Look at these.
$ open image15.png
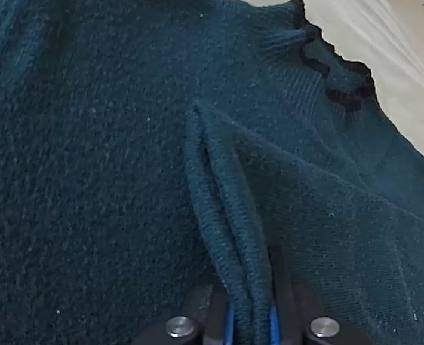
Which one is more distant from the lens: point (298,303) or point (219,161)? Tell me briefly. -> point (219,161)
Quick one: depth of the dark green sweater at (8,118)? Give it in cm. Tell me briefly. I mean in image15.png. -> Approximately 8.4 centimetres.
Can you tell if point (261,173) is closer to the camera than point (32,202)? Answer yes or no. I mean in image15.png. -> No.
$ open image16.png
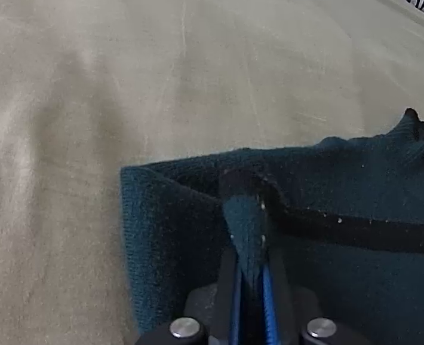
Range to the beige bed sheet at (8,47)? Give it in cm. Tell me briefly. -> 15.8 centimetres from the camera.
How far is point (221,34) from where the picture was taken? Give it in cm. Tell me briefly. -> Maybe 23.0 centimetres.
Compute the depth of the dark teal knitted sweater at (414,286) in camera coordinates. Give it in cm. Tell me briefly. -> About 17.2 centimetres from the camera.
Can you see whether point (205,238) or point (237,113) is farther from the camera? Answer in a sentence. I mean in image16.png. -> It's point (237,113).
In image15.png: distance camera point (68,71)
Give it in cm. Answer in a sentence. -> That's 10.2 centimetres.
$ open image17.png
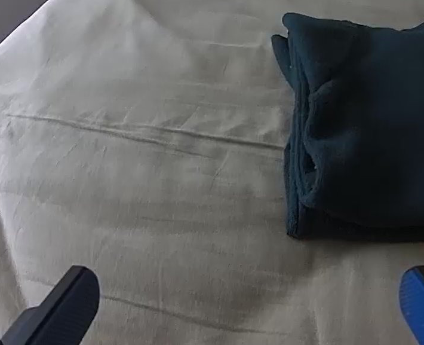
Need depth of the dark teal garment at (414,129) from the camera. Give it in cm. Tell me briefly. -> 23.8 centimetres, roughly.
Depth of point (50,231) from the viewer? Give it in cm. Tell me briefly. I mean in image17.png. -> Around 24.0 centimetres.
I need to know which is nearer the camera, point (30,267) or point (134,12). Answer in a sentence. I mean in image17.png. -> The nearer one is point (30,267).
